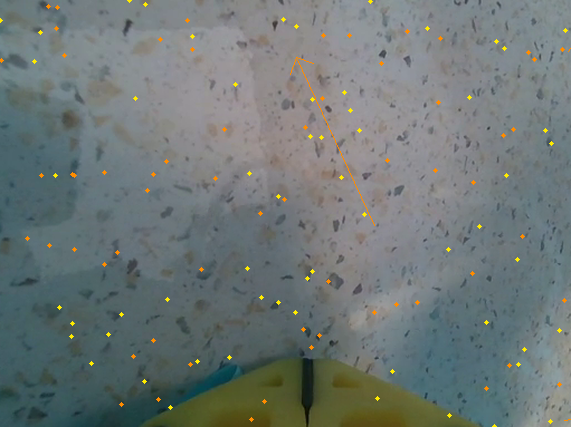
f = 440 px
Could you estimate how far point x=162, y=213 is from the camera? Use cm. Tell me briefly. Looks like 7.5 cm.
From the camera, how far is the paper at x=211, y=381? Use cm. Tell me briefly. About 8.2 cm from the camera.
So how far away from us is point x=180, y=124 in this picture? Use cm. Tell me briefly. About 7.5 cm.
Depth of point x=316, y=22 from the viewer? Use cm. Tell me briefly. Approximately 8.8 cm.
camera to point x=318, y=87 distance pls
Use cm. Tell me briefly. 9.0 cm, roughly.
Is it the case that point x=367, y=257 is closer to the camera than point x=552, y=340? yes
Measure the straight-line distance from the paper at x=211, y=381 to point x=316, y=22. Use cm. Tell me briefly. Around 7.4 cm, point to point.
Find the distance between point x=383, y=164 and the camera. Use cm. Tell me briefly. About 10.3 cm.
